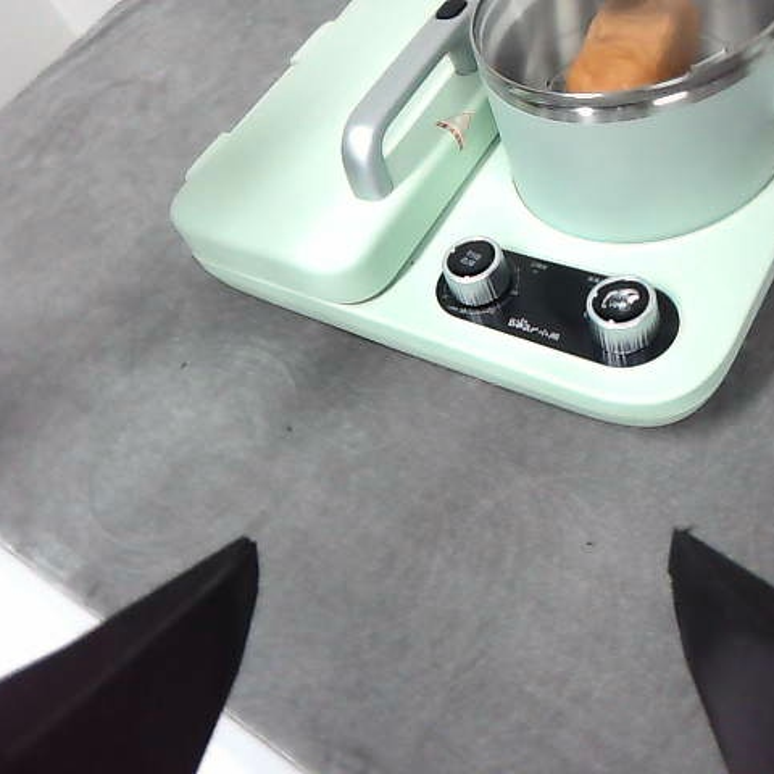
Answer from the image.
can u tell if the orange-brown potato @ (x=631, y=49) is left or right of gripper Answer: Right!
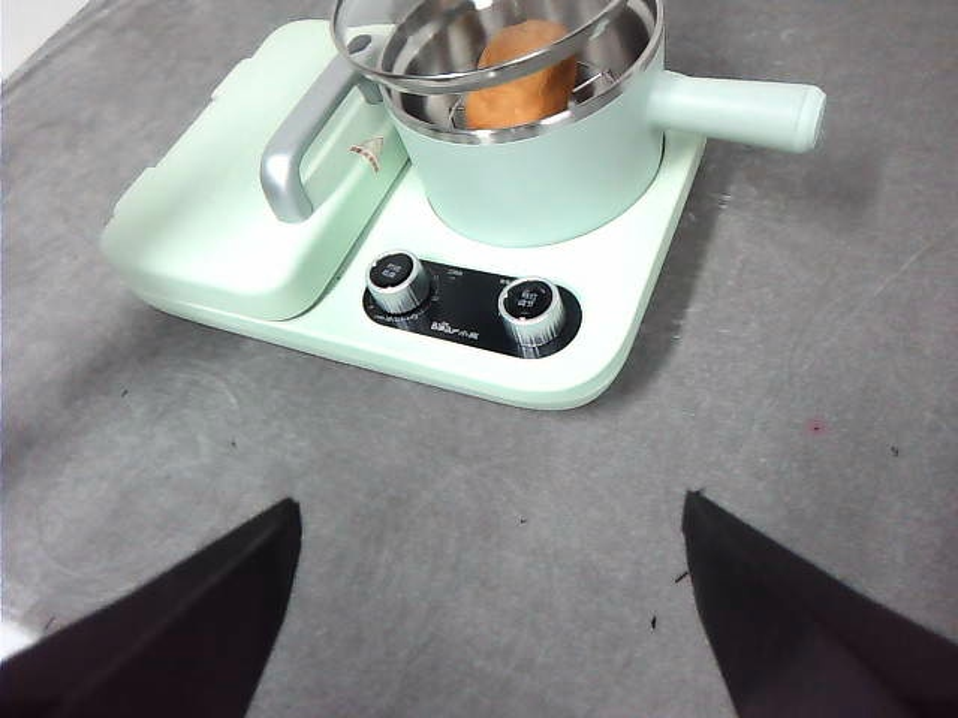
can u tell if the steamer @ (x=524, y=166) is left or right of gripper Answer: Right!
